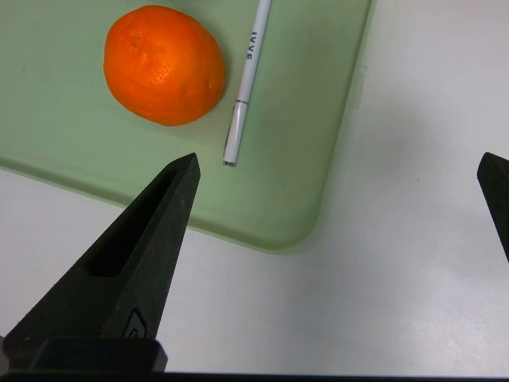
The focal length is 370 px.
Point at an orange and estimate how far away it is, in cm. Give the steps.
Pixel: (163, 67)
Edges: (144, 117), (183, 13)
Apparent size = √((183 − 144)² + (117 − 13)²) = 111 px
Real size ≈ 6.8 cm
Distance from the camera = focal length × real size ÷ apparent size = 370 × 6.8 ÷ 111 = 22.7 cm
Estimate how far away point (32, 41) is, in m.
0.32
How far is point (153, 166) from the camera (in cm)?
28.6
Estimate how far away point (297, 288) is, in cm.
25.9
